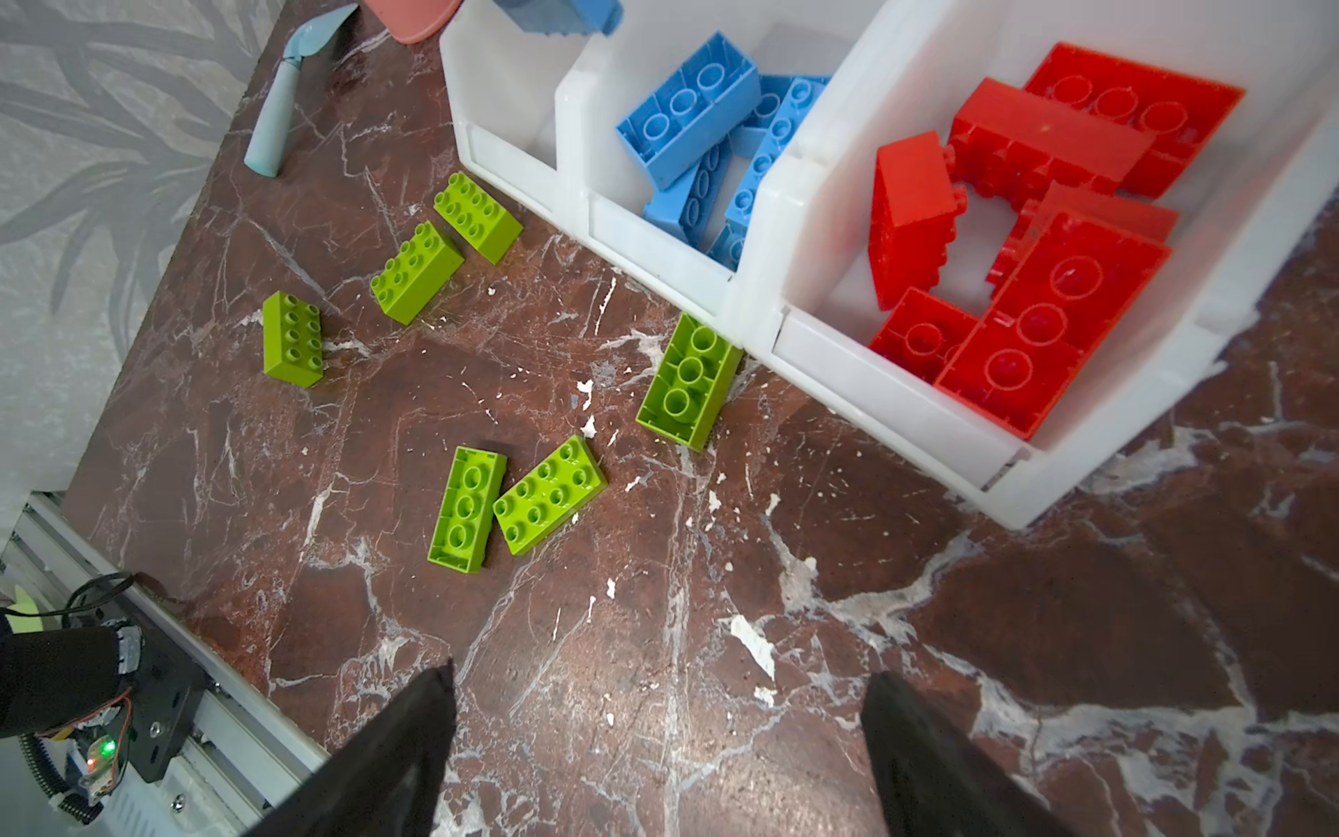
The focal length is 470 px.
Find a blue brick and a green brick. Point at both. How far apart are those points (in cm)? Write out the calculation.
Blue brick: at (708, 97), depth ≈ 22.1 cm
Green brick: at (565, 480), depth ≈ 25.5 cm
Difference in the image plane ≈ 18.8 cm
Depth difference = 25.5 - 22.1 = 3.4 cm
Total distance = sqrt(difference in the image plane^2 + depth difference^2) = sqrt(18.8^2 + 3.4^2) = 19.1 cm
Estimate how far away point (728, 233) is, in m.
0.25
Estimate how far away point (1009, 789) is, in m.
0.06
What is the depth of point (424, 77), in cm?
41.6
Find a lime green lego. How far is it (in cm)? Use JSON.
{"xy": [467, 207], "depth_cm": 32.3}
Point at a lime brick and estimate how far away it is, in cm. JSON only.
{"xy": [462, 530], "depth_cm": 27.5}
